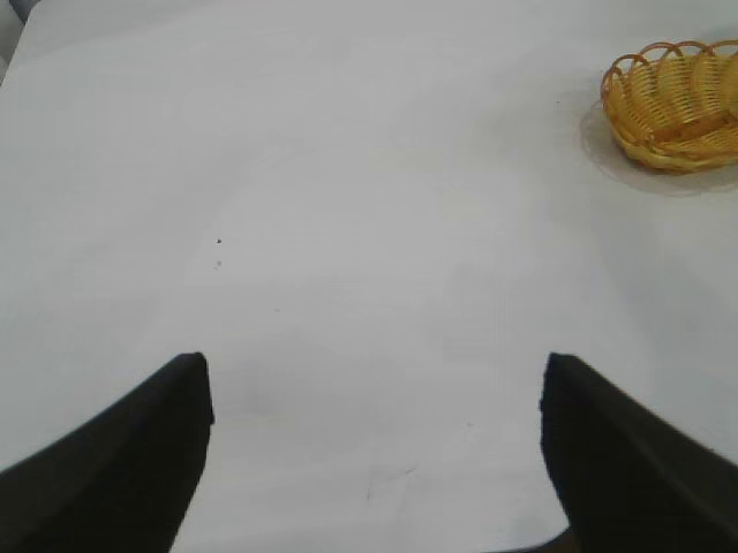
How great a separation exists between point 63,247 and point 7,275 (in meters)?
0.039

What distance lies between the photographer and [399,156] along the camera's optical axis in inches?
18.16

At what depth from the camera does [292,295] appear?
388 millimetres

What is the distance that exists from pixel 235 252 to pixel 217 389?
10.1 cm

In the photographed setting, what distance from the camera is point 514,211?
0.423 metres

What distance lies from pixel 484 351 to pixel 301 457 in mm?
122

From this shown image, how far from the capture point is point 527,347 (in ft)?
1.167

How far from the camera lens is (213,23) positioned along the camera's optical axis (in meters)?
0.577

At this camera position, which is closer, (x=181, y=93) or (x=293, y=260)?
(x=293, y=260)

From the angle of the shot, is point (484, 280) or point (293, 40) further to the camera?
point (293, 40)

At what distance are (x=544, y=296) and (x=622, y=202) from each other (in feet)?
0.342

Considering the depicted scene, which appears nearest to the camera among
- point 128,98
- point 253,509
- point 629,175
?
point 253,509

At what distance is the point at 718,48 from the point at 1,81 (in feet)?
2.119

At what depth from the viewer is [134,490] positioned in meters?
0.089

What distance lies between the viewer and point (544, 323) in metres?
0.365

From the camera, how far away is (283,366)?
35.7cm

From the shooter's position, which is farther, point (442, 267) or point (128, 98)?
point (128, 98)

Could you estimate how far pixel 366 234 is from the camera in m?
0.416

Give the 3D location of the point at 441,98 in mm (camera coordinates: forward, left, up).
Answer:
(501, -54, 137)

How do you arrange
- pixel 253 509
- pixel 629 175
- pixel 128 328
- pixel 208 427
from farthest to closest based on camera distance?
1. pixel 629 175
2. pixel 128 328
3. pixel 253 509
4. pixel 208 427

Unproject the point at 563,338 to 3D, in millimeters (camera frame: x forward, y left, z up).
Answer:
(358, -112, -46)

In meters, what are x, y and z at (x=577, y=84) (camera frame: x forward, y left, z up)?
(0.506, -0.169, 0.149)

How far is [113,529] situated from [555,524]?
26.4 cm
